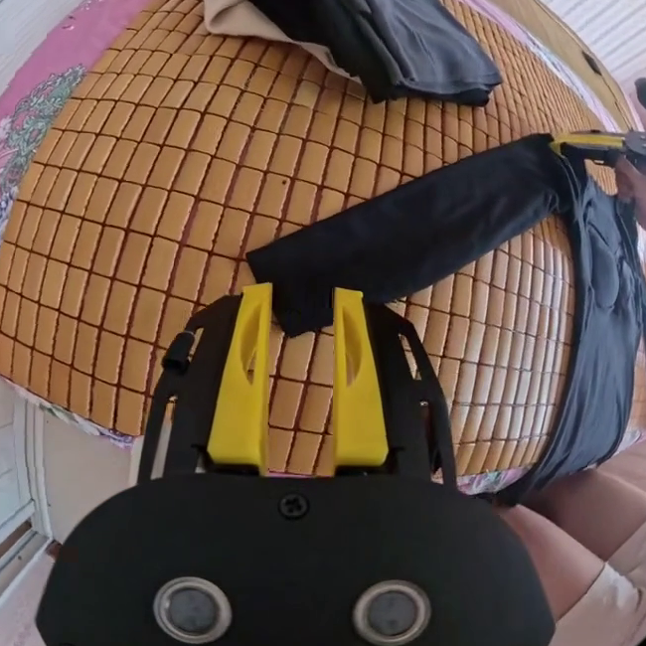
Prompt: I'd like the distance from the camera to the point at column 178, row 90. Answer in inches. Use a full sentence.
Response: Seen from the camera, the point at column 178, row 90 lies at a depth of 8.1 in.

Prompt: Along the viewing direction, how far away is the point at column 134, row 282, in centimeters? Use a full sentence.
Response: The camera is separated from the point at column 134, row 282 by 20.9 cm.

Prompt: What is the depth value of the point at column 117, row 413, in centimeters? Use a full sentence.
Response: In this image, the depth of the point at column 117, row 413 is roughly 20.8 cm.

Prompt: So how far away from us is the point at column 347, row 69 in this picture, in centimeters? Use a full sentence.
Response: In this image, the depth of the point at column 347, row 69 is roughly 21.9 cm.

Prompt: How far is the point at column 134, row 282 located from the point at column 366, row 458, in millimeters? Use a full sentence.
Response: In the real scene, the point at column 134, row 282 and the point at column 366, row 458 are separated by 236 mm, point to point.

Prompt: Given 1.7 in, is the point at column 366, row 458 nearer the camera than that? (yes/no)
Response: No

